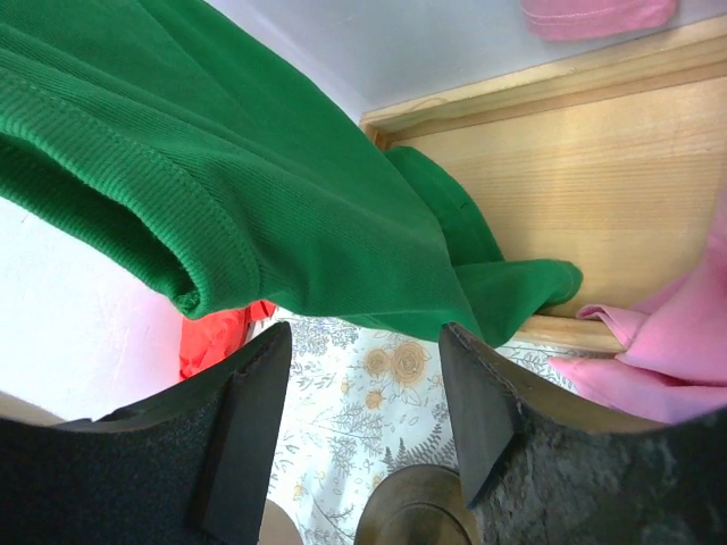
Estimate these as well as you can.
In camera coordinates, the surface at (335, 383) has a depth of 20in.
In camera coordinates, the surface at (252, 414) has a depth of 4in.
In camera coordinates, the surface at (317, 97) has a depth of 14in.
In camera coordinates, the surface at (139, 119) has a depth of 6in.
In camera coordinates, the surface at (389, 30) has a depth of 15in.
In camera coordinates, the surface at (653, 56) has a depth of 13in.
